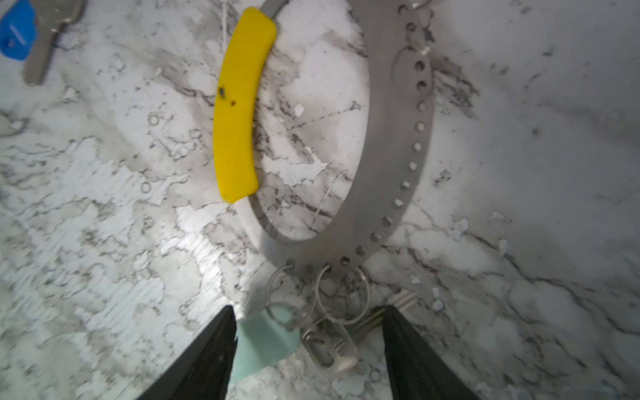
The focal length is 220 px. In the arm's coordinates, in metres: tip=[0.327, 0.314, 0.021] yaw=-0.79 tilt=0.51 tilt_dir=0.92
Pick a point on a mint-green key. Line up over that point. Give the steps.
Mint-green key: at (263, 339)
Spot straight below the gripper: (309, 311)
Offset right in the picture ≈ -0.021 m
Offset up in the picture ≈ -0.013 m
Picture right, in the arm's axes = (cos(yaw), sin(yaw)) = (cos(-0.79), sin(-0.79)) = (0.704, -0.710)
Picture up, in the arm's axes = (-sin(yaw), cos(yaw)) = (0.710, 0.704)
Move = offset right × picture right + offset up × picture up = -0.021 × (0.704, -0.710) + (-0.013) × (0.710, 0.704) = (-0.024, 0.006) m
Target = tip + move = (0.327, 0.314) + (-0.024, 0.006) = (0.303, 0.320) m
Distance to move = √((-0.024)² + 0.006²) = 0.025 m
Lined up before the move (within 0.02 m)? 0.025 ≥ 0.02, so no
